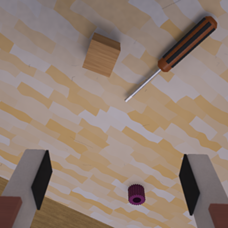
[request] closer to camera: the block @ (102, 55) or the gear @ (136, 195)?
[reply] The block
[request] I want to know how far the screwdriver @ (181, 49) is from the camera.
[reply] Approx. 23.0 centimeters
[request] Relative to the camera, is pixel (204, 0) nearer than pixel (2, 107)? (Y/N)
[reply] Y
